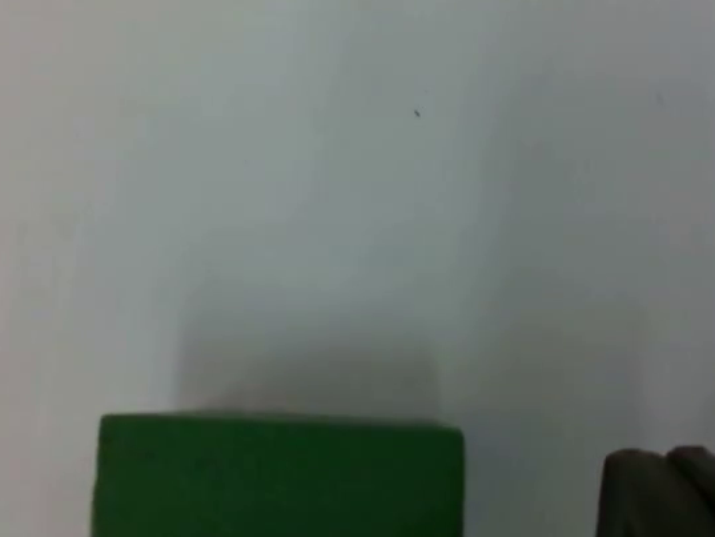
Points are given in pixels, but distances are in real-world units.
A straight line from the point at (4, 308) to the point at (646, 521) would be 13.1 centimetres long.
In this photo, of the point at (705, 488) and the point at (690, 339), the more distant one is the point at (690, 339).
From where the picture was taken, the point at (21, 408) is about 16.4 centimetres away.
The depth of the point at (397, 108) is 17.2 centimetres.
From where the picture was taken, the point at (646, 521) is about 9.6 centimetres away.
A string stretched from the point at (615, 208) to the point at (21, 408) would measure 12.7 centimetres.
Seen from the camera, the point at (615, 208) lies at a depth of 16.5 centimetres.
